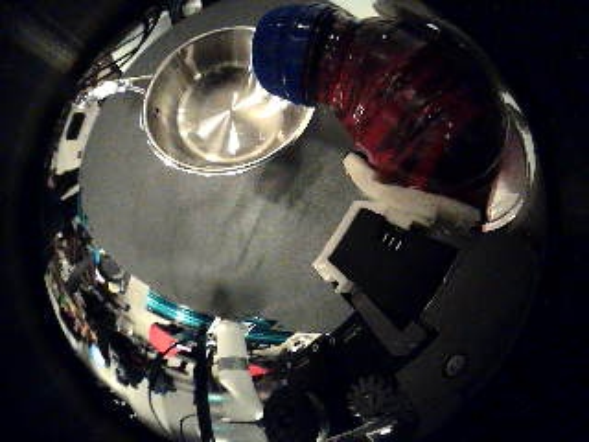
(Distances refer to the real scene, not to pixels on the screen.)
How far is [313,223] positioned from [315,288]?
15.6 centimetres

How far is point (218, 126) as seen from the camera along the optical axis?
140 mm

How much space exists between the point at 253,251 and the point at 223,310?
0.165 meters

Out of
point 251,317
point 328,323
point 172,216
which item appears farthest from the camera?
point 328,323

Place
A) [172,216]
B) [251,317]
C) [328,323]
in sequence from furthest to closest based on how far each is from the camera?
[328,323] → [251,317] → [172,216]

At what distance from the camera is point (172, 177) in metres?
0.173

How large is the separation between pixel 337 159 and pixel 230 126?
182 mm

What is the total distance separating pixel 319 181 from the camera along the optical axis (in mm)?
240

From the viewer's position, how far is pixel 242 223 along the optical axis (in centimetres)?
22.3

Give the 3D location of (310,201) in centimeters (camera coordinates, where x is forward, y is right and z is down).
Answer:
(24.5, 3.0, -2.9)

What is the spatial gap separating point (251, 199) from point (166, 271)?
8.64 inches

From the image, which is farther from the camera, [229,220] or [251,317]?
[251,317]

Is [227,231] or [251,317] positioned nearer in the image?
[227,231]

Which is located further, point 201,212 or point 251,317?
point 251,317

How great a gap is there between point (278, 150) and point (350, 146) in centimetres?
18.1

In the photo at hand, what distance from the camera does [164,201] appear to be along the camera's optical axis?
0.177 m

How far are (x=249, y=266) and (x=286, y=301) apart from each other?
12.6 centimetres

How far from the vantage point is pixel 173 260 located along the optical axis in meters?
0.203

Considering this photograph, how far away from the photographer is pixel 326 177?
241mm

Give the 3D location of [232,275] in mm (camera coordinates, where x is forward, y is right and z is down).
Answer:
(241, -111, 106)

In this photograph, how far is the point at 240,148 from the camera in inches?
5.43

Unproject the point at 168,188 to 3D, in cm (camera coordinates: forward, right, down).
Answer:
(17.5, -19.5, -4.6)

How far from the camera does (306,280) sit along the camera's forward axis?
11.37 inches
